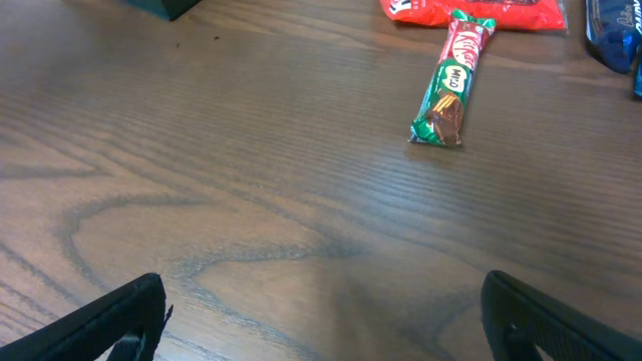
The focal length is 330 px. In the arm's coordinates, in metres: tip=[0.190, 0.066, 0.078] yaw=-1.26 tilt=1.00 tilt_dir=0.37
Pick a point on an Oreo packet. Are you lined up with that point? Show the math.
Oreo packet: at (607, 26)
Spot straight below the gripper: (332, 338)
Gap right in the picture: about 0.212 m
Gap up in the picture: about 0.209 m
Picture right, in the arm's axes = (cos(yaw), sin(yaw)) = (cos(-1.26), sin(-1.26)) = (0.306, -0.952)
Picture up, in the arm's axes = (-sin(yaw), cos(yaw)) = (0.952, 0.306)
Move = gap right * picture right + gap up * picture up = 0.212 * (0.306, -0.952) + 0.209 * (0.952, 0.306) = (0.264, -0.138) m
Goal = tip + move = (0.190, 0.066) + (0.264, -0.138) = (0.454, -0.072) m
Distance to move = sqrt(0.264^2 + (-0.138)^2) = 0.298 m
Lined up (within 0.02 m)? 0.298 >= 0.02, so no
